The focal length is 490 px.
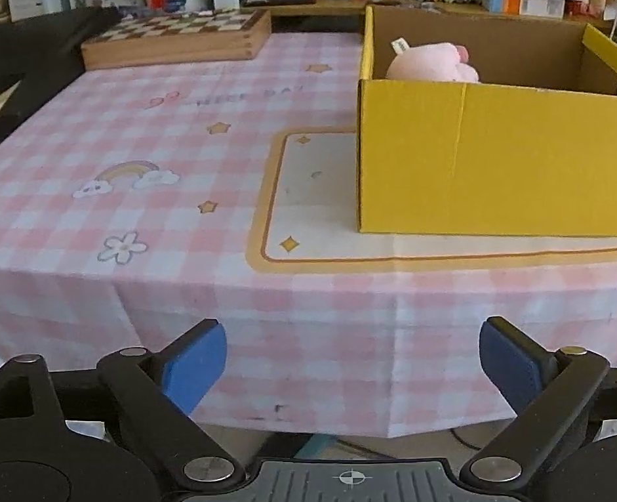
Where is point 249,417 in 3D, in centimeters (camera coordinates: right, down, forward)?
(-5.6, 15.2, 43.1)

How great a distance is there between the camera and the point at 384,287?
0.317 metres

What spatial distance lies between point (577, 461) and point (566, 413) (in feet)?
0.043

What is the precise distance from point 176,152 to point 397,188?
0.245 meters

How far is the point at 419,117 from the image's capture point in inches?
11.40

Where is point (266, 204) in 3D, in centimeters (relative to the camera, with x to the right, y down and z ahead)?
(-3.4, -3.7, 39.1)

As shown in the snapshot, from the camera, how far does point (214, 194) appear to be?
40.6 centimetres

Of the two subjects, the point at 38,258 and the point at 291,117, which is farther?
the point at 291,117

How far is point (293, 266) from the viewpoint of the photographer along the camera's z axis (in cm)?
33.7

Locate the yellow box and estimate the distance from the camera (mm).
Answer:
(510, 155), 298 mm

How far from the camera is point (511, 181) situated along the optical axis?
311mm

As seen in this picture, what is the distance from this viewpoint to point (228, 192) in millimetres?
408

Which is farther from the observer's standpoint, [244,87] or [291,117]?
[244,87]

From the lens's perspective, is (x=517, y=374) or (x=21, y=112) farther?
(x=21, y=112)

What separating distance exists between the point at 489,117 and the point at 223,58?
0.496m

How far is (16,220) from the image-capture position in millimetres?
393

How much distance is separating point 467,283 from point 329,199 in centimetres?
13.5

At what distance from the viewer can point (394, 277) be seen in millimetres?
322
